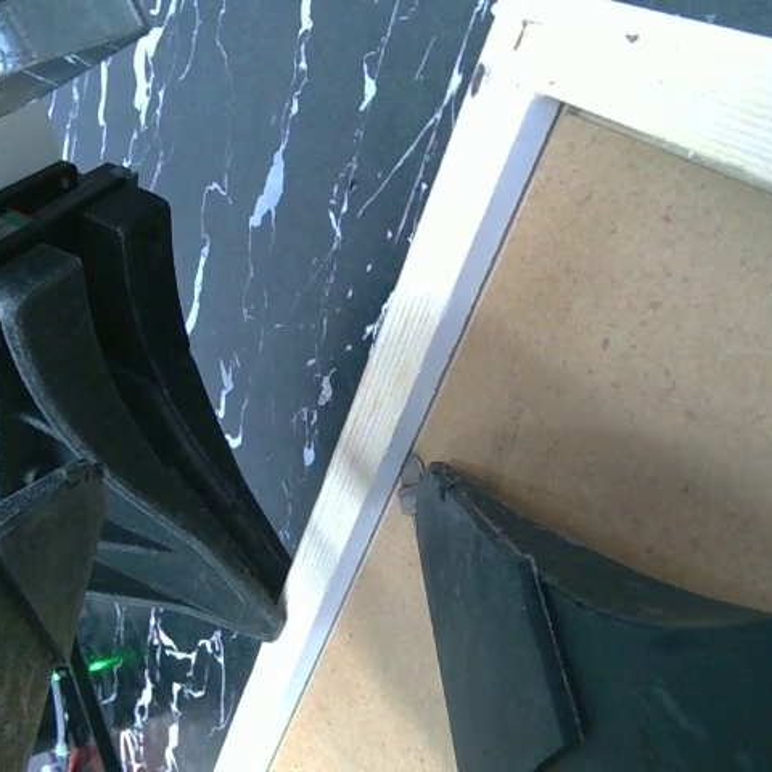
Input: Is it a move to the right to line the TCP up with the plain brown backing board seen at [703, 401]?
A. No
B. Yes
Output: B
